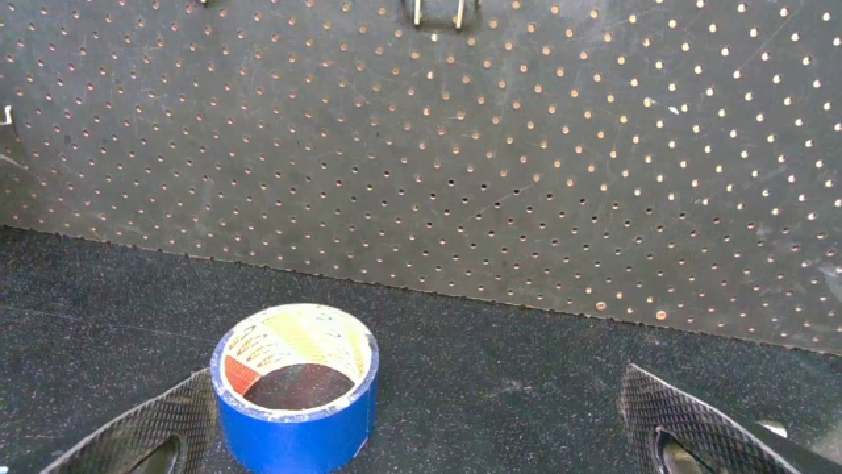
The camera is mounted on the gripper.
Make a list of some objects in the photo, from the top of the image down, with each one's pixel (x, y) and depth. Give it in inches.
1. black pegboard: [672, 163]; 12.2 in
2. blue tape roll: [325, 439]; 8.7 in

